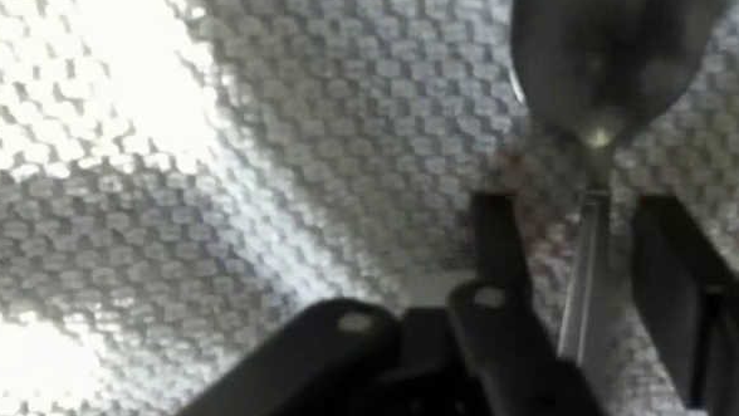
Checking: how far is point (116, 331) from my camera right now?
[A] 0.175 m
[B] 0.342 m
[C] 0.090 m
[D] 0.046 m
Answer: A
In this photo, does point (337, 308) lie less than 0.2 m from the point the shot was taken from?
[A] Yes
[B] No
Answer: A
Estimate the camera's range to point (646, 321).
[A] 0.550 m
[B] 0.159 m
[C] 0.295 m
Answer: B
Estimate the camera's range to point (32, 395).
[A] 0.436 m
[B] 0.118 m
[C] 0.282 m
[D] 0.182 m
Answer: D
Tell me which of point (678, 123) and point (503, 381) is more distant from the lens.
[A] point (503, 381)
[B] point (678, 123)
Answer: B
